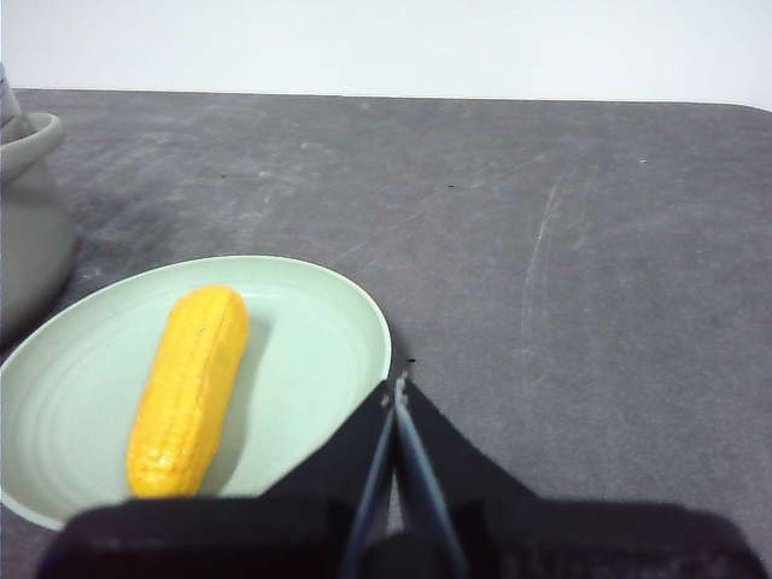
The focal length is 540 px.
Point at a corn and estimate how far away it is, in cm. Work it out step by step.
Position in the image: (181, 415)
Edges: (148, 381), (227, 404)
Apparent span = √((227 − 148)² + (404 − 381)²) = 82 px
True span ≈ 3.7 cm
Depth = focal length × true span / apparent span = 540 × 3.7 / 82 = 24.4 cm
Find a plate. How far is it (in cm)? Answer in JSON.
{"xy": [317, 355], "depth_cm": 31.4}
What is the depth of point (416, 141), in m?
0.610
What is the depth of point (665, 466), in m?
0.255
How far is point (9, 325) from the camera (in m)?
0.312
